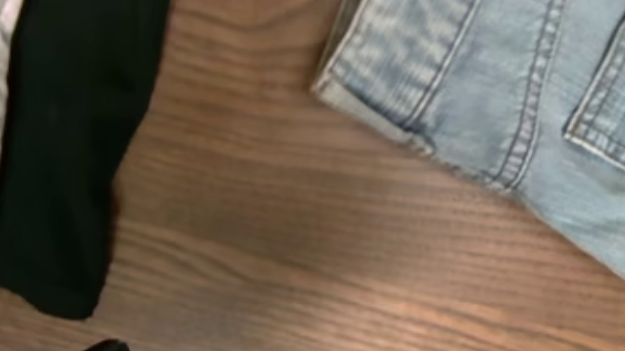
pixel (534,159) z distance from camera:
25.7 centimetres
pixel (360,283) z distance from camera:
27.0 centimetres
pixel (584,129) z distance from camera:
25.4 centimetres
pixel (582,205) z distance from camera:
25.9 centimetres
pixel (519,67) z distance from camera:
25.2 centimetres
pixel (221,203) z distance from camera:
26.8 centimetres
